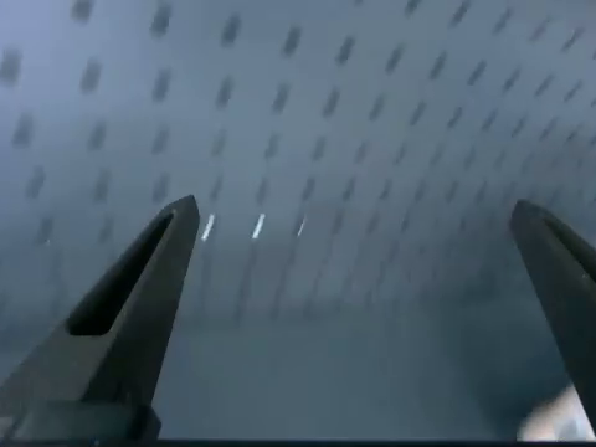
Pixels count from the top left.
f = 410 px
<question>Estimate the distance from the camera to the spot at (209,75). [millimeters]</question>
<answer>About 192 mm.</answer>
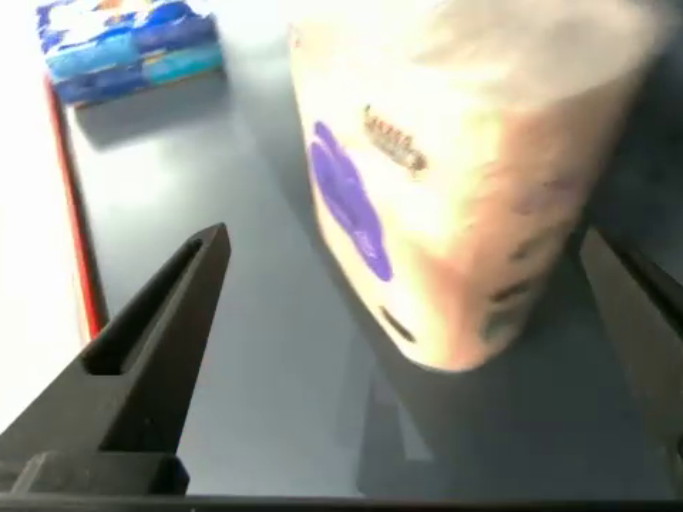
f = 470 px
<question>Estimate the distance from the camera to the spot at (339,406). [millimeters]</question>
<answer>About 257 mm.</answer>
